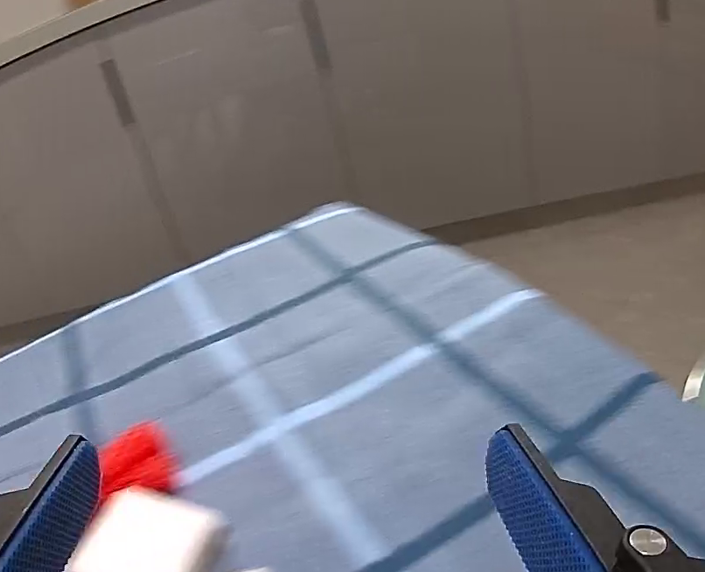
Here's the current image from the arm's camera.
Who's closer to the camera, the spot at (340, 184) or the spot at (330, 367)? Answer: spot at (330, 367)
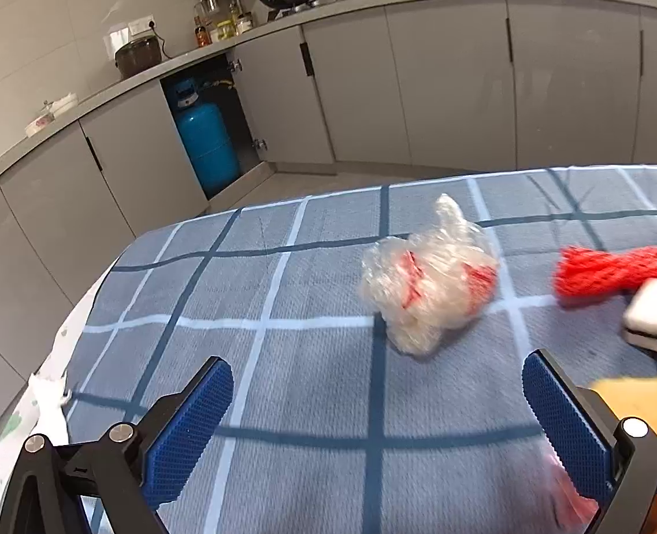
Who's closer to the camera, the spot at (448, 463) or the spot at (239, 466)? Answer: spot at (448, 463)
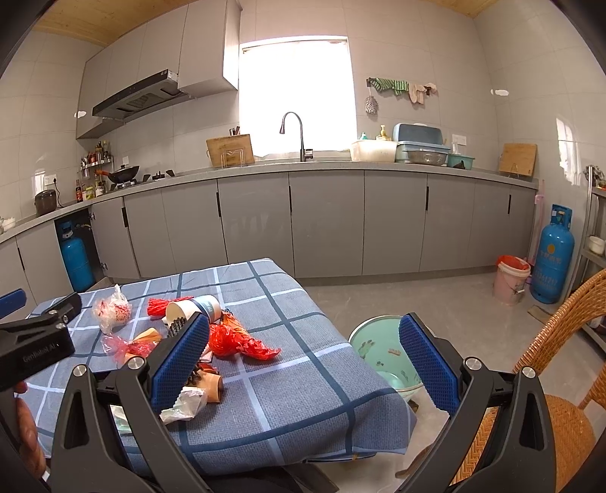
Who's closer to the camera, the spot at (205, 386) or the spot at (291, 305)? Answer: spot at (205, 386)
